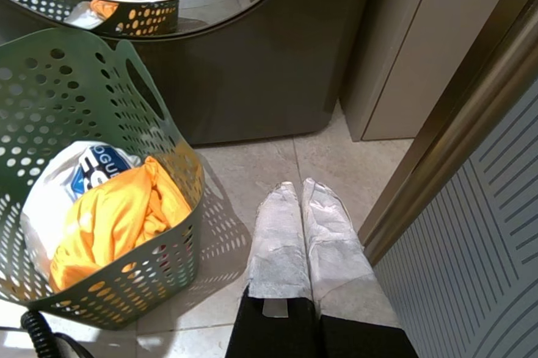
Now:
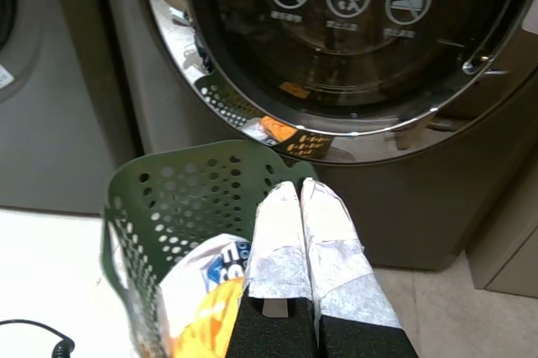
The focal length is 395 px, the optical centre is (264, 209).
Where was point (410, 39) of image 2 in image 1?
out of view
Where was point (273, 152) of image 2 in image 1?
[95, 35]
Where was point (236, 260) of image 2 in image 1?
[96, 167]
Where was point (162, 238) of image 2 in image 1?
[11, 163]
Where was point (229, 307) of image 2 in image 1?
[97, 217]
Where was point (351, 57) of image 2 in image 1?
out of view
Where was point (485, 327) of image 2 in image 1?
[364, 175]
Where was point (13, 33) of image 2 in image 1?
out of view
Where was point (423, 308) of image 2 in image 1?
[306, 172]
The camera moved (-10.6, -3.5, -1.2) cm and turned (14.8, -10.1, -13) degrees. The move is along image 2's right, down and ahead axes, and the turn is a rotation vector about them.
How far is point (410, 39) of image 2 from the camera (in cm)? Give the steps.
Same point in image 1: out of view, so can't triangulate
Depth by eye ≈ 51.4 cm
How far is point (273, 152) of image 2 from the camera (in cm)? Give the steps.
Same point in image 1: (95, 35)
Lens distortion: small
Corrected for the turn = (95, 35) rotated by (-14.8, 10.1, 13) degrees = (209, 130)
Shift in x = 209 − 273 = -64 px
Pixels from centre = 209 − 264 = -55 px
Depth = (focal length × move right − pixels from centre × move ahead) / shift = (395 × (-10.6) − (-55) × (-1.2)) / (-64) = (-4187 − 66) / (-64) = -4253 / (-64) = 66.5 cm
